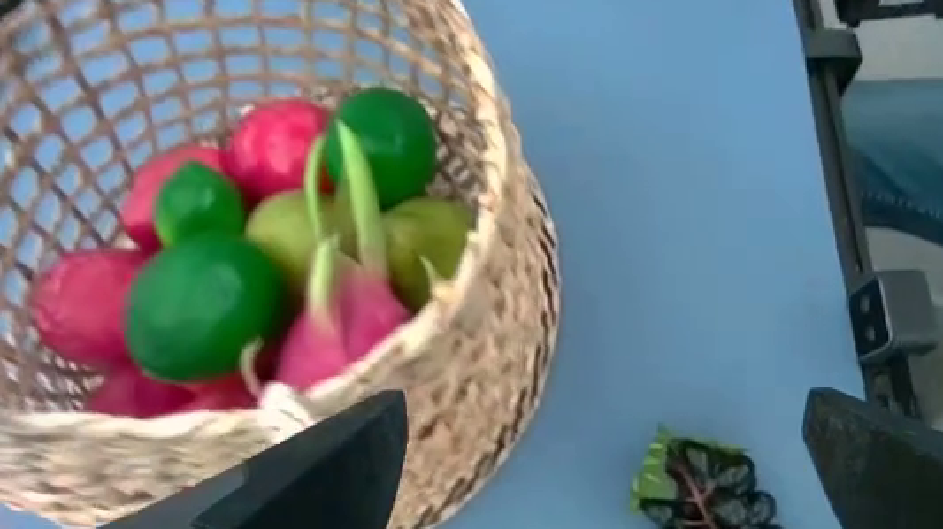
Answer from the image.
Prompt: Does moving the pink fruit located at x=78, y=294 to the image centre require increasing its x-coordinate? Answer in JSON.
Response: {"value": "yes"}

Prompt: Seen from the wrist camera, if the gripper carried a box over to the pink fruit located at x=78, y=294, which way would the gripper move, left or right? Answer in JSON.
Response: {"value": "left"}

